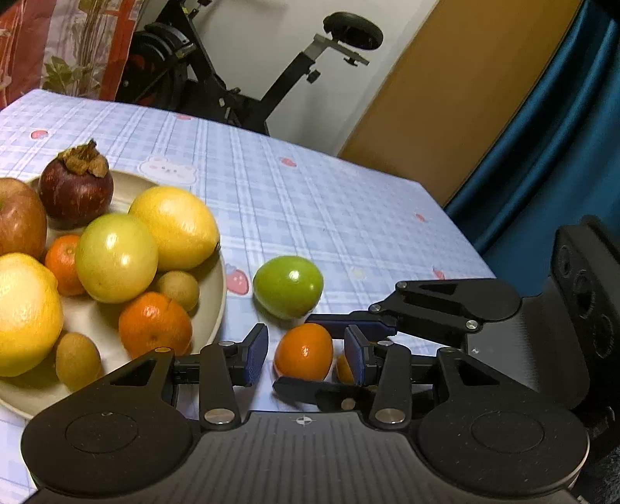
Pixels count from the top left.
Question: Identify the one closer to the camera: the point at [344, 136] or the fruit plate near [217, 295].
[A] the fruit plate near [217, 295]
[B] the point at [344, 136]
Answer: A

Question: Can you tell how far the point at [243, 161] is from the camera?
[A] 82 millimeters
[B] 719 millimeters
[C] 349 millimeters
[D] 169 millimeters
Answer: C

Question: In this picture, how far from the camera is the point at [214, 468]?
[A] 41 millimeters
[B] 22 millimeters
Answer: A

